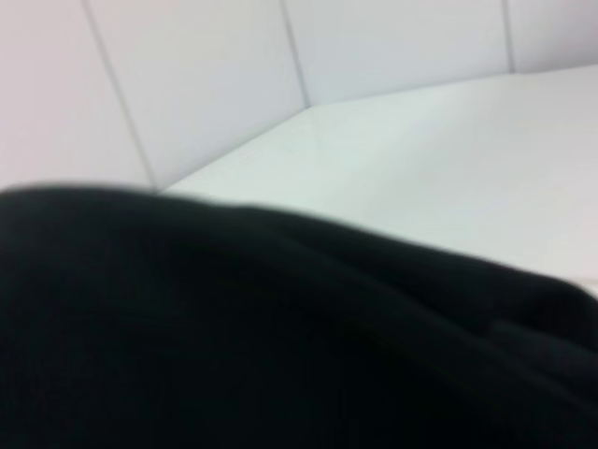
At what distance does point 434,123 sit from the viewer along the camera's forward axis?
77.0cm

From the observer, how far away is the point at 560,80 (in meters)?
0.79

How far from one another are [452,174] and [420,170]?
0.152ft

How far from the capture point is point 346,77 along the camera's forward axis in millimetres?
1048

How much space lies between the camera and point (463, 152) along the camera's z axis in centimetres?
62.5

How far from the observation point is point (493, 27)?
0.87 m

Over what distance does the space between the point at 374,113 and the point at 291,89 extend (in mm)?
216

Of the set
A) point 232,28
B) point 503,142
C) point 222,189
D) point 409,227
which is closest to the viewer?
point 409,227

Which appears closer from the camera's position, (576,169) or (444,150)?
(576,169)

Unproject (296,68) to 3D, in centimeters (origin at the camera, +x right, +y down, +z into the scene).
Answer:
(-1.5, -29.9, 107.8)

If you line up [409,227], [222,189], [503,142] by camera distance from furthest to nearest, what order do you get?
1. [222,189]
2. [503,142]
3. [409,227]

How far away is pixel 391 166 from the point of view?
0.65 meters

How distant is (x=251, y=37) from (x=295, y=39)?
11.2 centimetres

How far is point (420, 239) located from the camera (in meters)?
0.46

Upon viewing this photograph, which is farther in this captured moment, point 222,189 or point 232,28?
point 232,28

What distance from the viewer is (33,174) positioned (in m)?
0.72

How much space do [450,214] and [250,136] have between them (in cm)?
58.3

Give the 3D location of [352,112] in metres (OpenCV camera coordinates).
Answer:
(0.083, -0.194, 0.971)

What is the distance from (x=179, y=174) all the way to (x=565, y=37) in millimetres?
608

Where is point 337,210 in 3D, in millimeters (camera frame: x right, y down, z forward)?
(34, -16, 571)

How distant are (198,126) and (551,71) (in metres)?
0.54

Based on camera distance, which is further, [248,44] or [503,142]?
[248,44]

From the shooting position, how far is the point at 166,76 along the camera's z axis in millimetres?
861
